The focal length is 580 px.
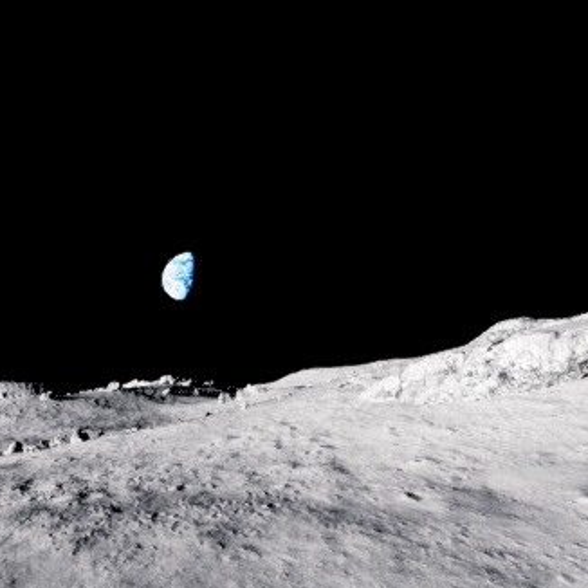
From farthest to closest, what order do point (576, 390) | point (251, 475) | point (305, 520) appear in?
point (576, 390) → point (251, 475) → point (305, 520)

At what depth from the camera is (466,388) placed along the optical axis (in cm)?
2765

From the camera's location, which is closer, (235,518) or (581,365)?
(235,518)

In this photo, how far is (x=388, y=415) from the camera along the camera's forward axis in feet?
93.5

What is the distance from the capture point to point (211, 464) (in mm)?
24287

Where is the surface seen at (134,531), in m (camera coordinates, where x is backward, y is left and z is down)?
(-15.01, 4.43, 6.61)

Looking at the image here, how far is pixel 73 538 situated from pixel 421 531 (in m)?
9.09

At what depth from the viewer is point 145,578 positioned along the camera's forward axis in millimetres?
11697

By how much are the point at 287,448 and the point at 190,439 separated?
32.5ft

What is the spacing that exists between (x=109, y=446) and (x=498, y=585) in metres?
30.7

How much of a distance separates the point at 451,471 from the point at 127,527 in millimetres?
10127

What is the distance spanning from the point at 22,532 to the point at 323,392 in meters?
26.4

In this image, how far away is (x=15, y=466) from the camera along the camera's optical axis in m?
32.8

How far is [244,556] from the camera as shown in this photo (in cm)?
1291

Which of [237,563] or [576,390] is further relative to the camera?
[576,390]

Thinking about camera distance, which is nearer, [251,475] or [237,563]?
[237,563]

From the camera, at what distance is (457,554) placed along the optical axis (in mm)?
12325

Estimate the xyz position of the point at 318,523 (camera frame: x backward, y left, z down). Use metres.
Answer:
(-14.75, -0.58, 6.09)

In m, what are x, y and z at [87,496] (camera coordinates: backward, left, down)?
(-19.95, 7.63, 7.56)

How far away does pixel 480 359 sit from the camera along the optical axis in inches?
1078

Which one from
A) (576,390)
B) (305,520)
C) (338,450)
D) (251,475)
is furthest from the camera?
(576,390)

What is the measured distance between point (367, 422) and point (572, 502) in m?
13.5

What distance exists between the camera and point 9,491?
22.7 m
